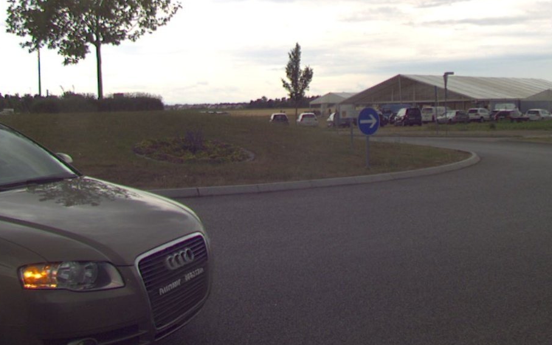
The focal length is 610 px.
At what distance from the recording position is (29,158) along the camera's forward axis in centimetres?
448

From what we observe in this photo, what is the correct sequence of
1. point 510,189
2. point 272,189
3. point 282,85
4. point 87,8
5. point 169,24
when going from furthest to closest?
1. point 282,85
2. point 169,24
3. point 87,8
4. point 510,189
5. point 272,189

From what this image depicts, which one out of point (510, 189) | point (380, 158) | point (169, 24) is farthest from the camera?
point (169, 24)

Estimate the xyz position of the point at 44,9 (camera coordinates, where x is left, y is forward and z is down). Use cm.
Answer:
(704, 1776, -480)

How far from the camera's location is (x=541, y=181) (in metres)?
11.5

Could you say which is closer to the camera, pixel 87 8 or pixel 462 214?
pixel 462 214

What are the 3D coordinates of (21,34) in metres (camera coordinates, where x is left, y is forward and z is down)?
(8.31, 19.17, -4.37)

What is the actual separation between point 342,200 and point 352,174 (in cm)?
311

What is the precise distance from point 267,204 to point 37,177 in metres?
4.67

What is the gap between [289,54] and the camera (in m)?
39.3

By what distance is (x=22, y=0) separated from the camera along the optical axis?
65.5 ft

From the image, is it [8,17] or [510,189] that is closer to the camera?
[510,189]

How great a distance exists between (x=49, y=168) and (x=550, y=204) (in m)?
7.04

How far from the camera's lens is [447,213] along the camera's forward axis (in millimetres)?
8159

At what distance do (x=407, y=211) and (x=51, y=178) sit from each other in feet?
17.6

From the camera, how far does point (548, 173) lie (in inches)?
520

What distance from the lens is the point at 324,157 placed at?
46.0 feet

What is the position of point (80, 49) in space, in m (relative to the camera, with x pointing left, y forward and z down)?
(6.15, 18.54, -3.75)

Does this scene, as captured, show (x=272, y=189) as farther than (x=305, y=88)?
No

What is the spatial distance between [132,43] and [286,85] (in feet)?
62.9

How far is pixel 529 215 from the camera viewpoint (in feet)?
26.3

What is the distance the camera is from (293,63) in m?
39.4

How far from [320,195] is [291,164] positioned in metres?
3.23
